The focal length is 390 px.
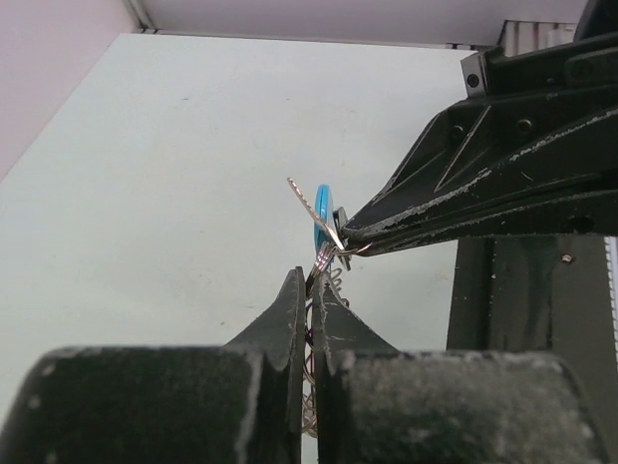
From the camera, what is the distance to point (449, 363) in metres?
0.034

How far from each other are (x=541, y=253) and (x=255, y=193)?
36.5 cm

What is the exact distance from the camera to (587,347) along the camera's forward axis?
381mm

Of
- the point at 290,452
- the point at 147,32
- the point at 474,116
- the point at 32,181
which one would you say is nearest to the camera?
the point at 290,452

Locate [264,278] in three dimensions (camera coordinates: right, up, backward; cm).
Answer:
(-5.4, -5.7, -47.5)

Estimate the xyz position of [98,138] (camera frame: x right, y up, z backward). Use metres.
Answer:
(-0.351, 0.156, -0.649)

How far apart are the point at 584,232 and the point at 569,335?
0.309 meters

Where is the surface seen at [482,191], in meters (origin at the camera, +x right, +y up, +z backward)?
(0.066, 0.015, -0.146)

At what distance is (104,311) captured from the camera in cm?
48.1

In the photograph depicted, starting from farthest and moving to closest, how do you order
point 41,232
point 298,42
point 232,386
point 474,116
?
point 298,42
point 41,232
point 474,116
point 232,386

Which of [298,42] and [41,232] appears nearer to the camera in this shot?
[41,232]

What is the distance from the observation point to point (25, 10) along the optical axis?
62.2 cm

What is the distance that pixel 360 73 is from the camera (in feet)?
2.122

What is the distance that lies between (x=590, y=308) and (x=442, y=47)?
1.695ft

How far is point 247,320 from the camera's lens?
449 mm

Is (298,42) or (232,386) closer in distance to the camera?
(232,386)

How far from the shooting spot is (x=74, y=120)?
0.681m

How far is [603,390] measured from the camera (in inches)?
14.15

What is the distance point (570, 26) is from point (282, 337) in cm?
78.9

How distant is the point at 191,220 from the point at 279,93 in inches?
10.46

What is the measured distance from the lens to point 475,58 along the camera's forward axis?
0.575 ft

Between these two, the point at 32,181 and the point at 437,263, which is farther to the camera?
the point at 32,181

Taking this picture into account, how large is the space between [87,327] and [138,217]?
0.161 metres
